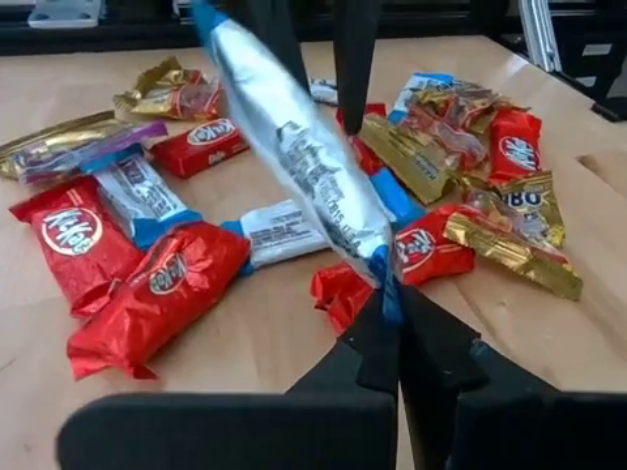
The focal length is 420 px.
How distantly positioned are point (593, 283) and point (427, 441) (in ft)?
0.525

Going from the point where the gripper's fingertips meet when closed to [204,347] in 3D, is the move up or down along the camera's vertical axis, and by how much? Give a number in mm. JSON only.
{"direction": "down", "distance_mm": 23}

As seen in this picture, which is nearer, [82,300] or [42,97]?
[82,300]

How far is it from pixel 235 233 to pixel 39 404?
0.299ft

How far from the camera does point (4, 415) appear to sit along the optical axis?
0.481 ft

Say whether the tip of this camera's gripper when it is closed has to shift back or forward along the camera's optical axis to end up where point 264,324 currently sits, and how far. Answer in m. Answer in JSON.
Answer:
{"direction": "forward", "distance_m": 0.065}

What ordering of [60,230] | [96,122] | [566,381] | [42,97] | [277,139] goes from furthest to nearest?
[42,97] → [96,122] → [60,230] → [566,381] → [277,139]

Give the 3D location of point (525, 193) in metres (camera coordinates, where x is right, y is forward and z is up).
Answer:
(0.112, 0.213, 0.022)

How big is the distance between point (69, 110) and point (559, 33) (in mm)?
521

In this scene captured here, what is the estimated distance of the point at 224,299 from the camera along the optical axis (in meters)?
0.182

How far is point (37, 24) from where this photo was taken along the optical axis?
365mm

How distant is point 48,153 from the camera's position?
0.780ft

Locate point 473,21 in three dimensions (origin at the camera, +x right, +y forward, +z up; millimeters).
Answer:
(180, 460, 241)

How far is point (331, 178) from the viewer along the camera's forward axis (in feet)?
0.320

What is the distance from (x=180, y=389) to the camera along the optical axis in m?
0.152

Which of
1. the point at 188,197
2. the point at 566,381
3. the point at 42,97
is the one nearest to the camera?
the point at 566,381

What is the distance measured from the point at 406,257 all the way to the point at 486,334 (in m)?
0.045

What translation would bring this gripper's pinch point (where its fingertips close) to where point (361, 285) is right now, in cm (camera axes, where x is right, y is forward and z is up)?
(-0.2, 6.1, 0.0)

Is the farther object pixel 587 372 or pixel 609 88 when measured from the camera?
pixel 609 88

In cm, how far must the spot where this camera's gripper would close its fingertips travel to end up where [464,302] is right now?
8.6

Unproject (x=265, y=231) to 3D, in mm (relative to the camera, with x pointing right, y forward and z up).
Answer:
(-21, 198, 1)

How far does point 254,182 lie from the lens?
0.245 m

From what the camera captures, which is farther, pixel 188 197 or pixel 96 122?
pixel 96 122

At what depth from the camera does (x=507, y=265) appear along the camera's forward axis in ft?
0.606

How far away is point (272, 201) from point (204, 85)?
132 millimetres

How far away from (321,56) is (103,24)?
0.186 meters

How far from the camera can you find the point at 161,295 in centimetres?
16.3
